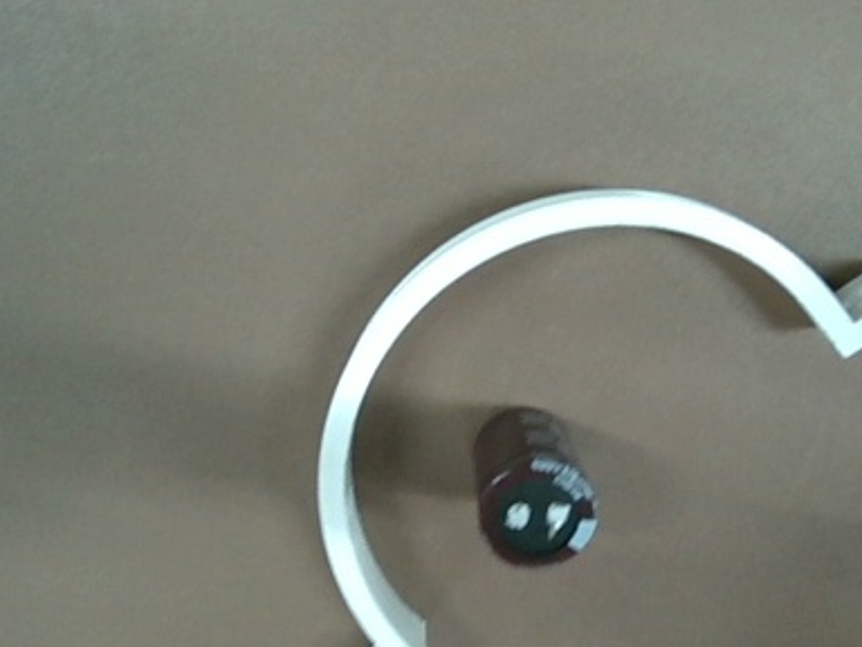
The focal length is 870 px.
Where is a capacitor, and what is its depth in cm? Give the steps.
Location: (533, 488)
Edges: (478, 491), (586, 479)
Apparent span = √((586 - 478)² + (491 - 479)²) = 109 px
Actual span ≈ 2.7 cm
Depth = focal length × actual span / apparent span = 870 × 2.7 / 109 = 21.6 cm
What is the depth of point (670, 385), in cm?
25.7
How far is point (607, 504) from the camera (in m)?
0.268
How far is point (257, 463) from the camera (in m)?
0.256
